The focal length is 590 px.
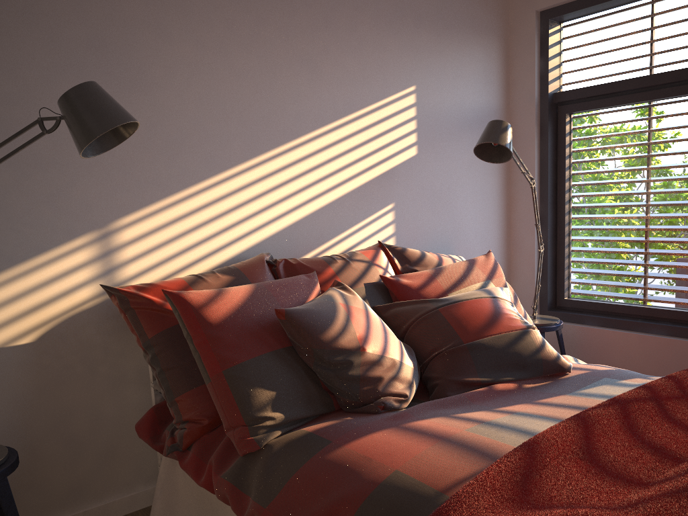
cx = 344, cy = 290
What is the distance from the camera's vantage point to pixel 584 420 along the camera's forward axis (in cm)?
159

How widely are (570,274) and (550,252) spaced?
20 cm

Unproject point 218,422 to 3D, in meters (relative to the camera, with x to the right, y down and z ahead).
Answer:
(-0.44, 0.46, 2.09)

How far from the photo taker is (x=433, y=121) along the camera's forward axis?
3443mm

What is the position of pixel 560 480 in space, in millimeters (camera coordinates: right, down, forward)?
(500, 438, 1377)

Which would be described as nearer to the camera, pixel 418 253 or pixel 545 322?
pixel 418 253

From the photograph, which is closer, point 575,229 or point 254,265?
point 254,265

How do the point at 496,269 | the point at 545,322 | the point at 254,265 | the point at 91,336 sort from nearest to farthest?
1. the point at 91,336
2. the point at 254,265
3. the point at 496,269
4. the point at 545,322

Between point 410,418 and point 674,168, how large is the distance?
2.43 metres

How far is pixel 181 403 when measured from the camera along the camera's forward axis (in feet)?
6.89

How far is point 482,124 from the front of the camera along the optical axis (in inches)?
146

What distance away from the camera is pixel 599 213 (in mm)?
3689

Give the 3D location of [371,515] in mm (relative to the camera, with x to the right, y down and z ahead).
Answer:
(70, 562, 1487)

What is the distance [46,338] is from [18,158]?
2.17 feet

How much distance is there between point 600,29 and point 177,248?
9.22 ft

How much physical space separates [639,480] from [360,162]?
7.10 feet

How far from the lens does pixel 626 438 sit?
155 centimetres

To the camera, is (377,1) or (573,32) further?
(573,32)

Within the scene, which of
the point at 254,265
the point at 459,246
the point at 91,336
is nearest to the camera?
the point at 91,336

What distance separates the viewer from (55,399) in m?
2.26

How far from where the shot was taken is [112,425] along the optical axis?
95.0 inches

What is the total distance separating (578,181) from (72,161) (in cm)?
294

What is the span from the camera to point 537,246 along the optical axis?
3887 millimetres
